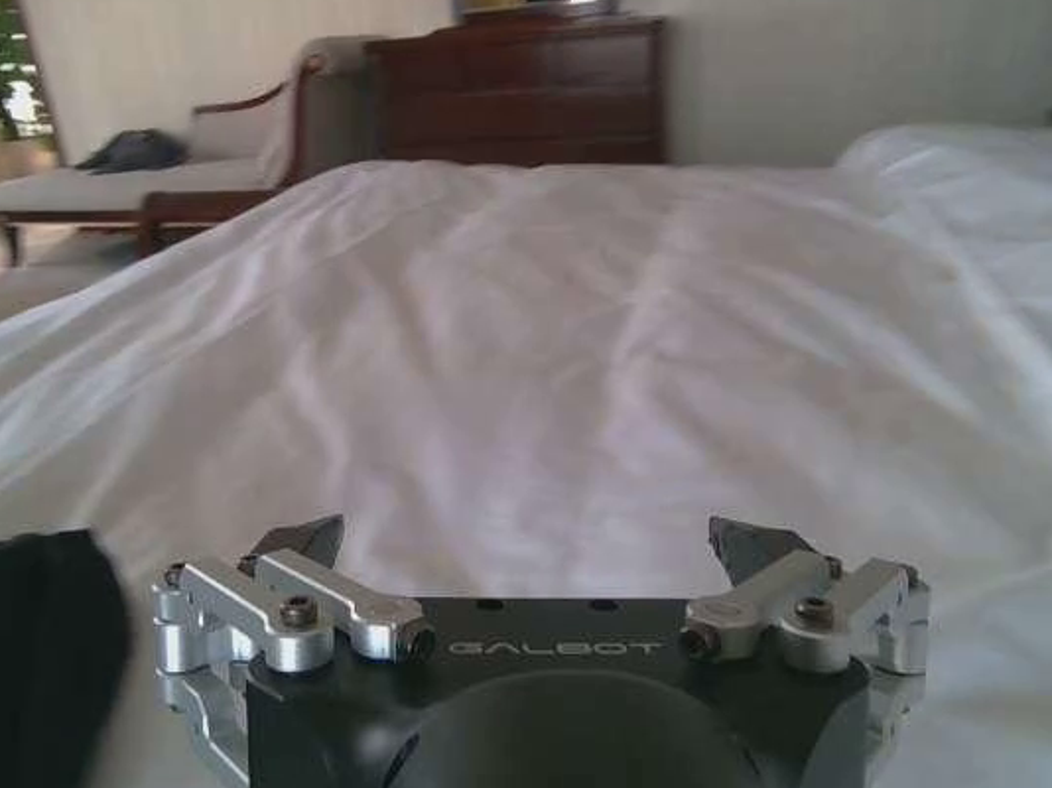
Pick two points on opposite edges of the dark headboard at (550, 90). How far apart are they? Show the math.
True span ≈ 109.1 cm
Edges: (379, 94), (661, 89)
Span in pixels = √((661 − 379)² + (94 − 89)²) = 282 px
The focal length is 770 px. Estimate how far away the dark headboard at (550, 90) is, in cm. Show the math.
Distance from the camera = focal length × true span / span in pixels = 770 × 109.1 / 282 = 297.9 cm
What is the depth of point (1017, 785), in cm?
27.1
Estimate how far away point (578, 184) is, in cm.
126.4
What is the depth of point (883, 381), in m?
0.57
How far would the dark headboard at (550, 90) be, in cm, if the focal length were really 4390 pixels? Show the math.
Distance from the camera = focal length × true span / span in pixels = 4390 × 109.1 / 282 = 1698.4 cm
